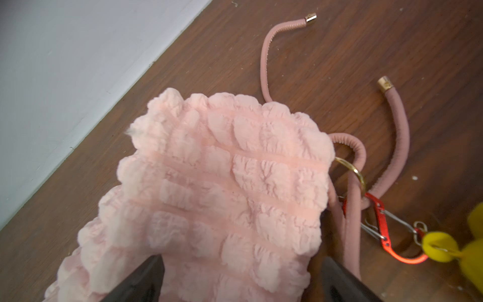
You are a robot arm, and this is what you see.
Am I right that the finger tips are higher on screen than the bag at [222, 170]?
no
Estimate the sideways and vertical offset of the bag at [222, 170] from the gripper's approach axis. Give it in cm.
left by 1.2cm, up by 3.1cm
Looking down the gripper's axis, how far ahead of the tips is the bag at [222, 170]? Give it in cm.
3.1cm
